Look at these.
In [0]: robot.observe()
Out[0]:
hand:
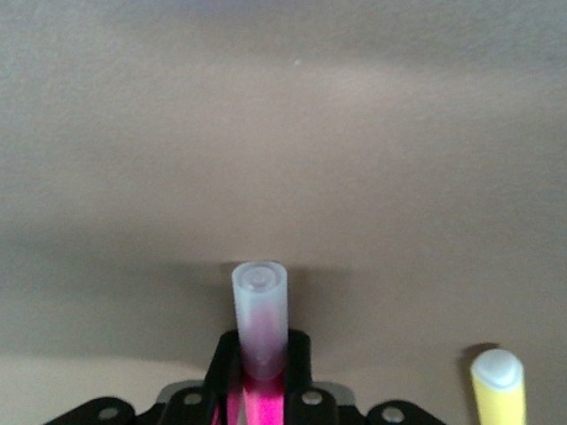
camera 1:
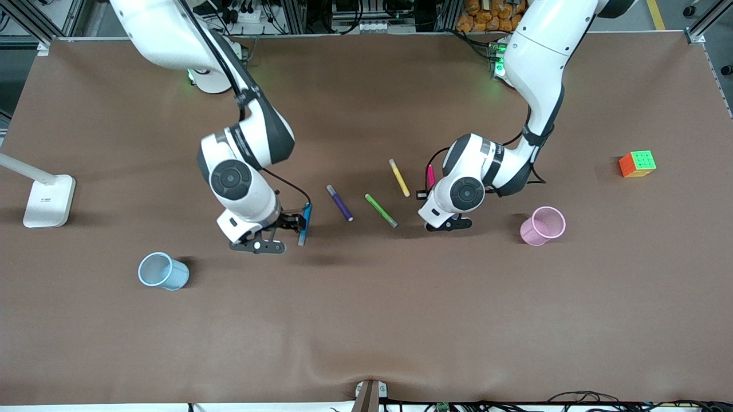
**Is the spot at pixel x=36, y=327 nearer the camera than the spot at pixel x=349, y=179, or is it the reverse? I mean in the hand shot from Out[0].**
spot at pixel x=349, y=179

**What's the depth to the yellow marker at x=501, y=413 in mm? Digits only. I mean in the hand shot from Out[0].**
162

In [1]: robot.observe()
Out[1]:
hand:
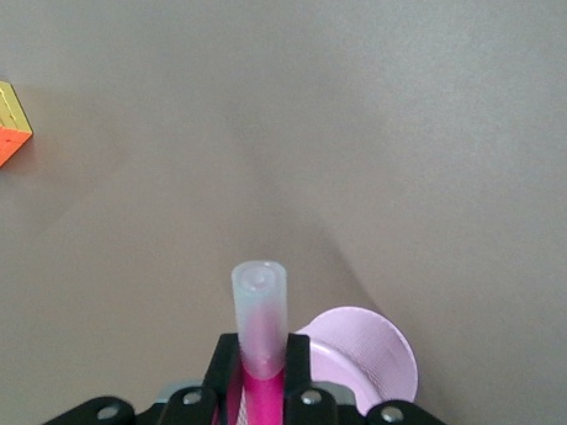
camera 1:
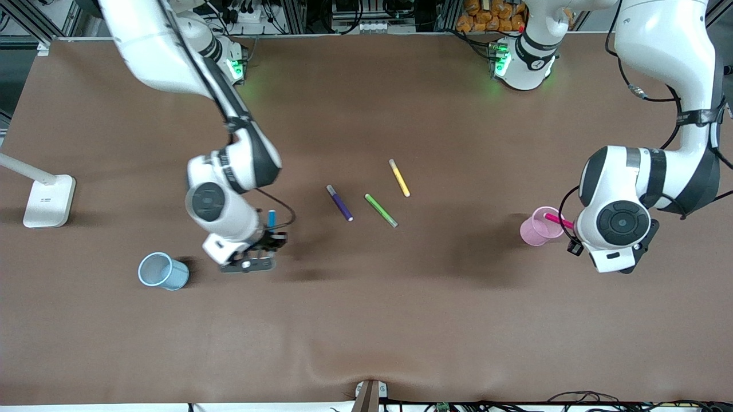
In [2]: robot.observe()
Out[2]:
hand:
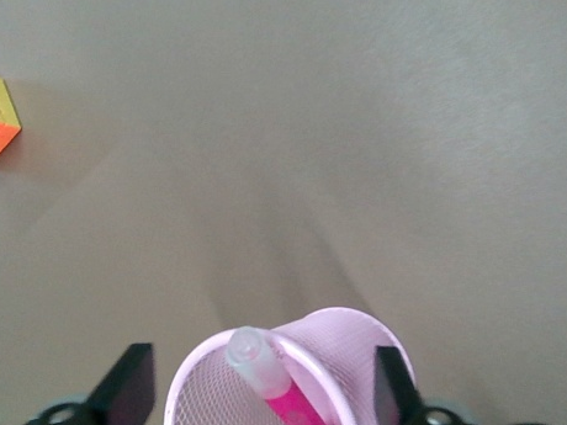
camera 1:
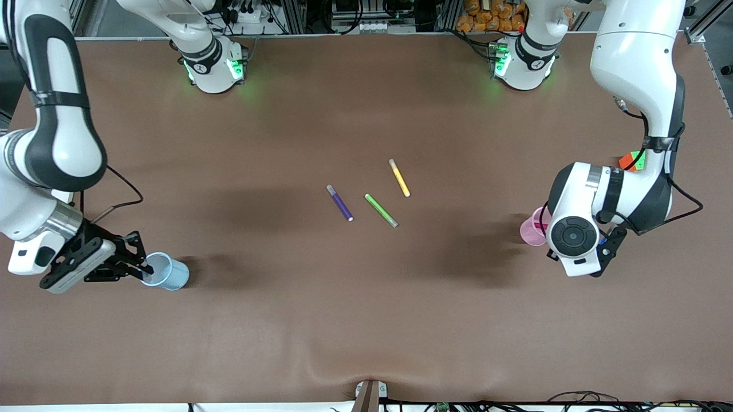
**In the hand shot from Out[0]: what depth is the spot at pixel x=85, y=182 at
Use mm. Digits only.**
128

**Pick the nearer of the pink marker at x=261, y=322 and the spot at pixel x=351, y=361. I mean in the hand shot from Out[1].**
pink marker at x=261, y=322

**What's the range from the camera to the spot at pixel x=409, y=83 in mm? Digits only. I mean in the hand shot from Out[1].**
296

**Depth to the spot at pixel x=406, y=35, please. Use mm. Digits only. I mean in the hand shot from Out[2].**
262

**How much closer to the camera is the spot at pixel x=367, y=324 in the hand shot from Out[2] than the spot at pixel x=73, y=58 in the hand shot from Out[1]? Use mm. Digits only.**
156

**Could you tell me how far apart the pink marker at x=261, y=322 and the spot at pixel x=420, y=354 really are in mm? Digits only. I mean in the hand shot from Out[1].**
188

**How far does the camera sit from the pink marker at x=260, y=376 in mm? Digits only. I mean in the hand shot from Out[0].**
152

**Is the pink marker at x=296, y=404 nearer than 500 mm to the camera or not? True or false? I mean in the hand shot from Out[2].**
True.

